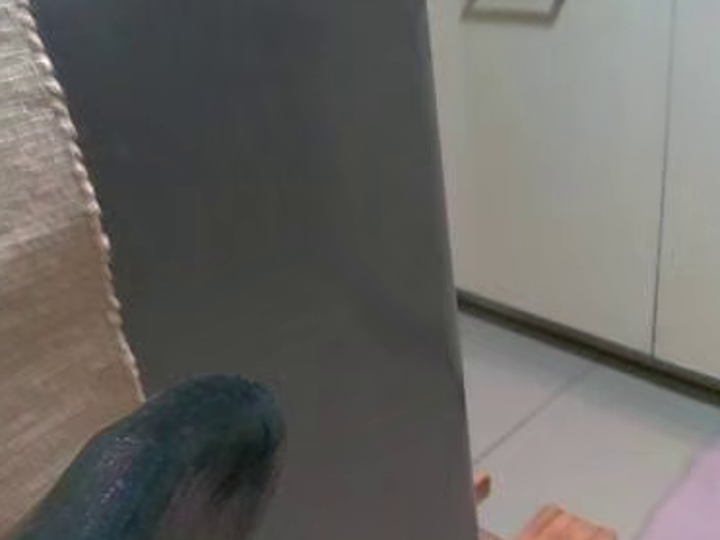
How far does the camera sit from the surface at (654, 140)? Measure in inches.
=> about 42.3 inches
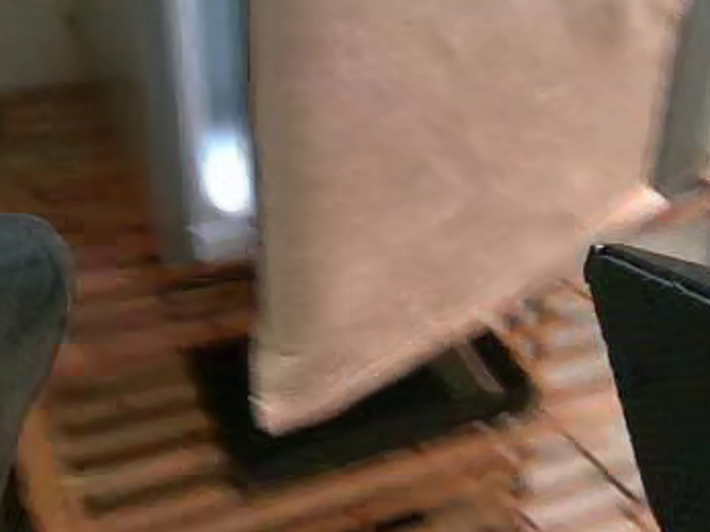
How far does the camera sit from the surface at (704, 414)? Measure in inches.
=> about 3.3 inches
